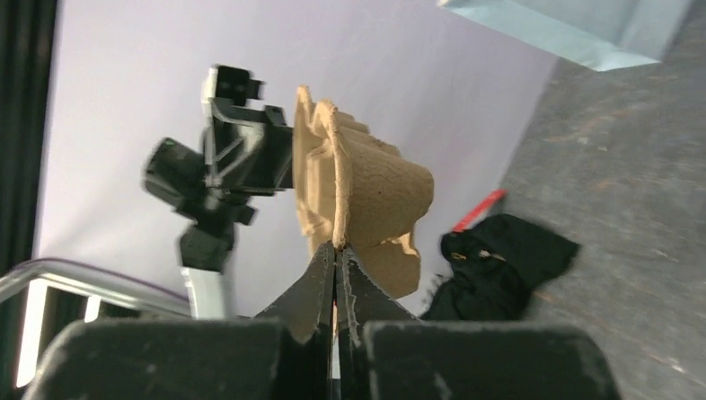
### What's nearer the camera in this picture, the spot at pixel (621,92) or the spot at pixel (445,65)?
the spot at pixel (621,92)

### In the actual world, the spot at pixel (621,92) is how far from the spot at pixel (516,158)?
9.2 inches

### What's the depth to the spot at pixel (516,158)?
29.8 inches

### Tell me how far into the scene the spot at pixel (353,10) sits, measured from the camera.
30.0 inches

